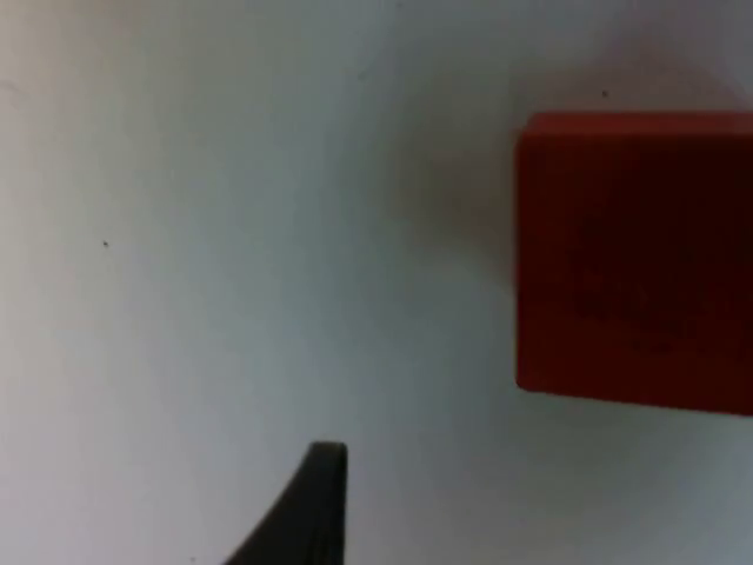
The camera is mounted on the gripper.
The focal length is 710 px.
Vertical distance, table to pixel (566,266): 0.049 metres
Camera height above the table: 0.189 metres
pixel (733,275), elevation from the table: 0.050 metres
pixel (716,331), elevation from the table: 0.050 metres
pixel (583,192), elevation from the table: 0.049 metres
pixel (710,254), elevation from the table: 0.050 metres
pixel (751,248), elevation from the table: 0.050 metres
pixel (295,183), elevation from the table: 0.000 metres
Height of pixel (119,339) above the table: 0.000 metres
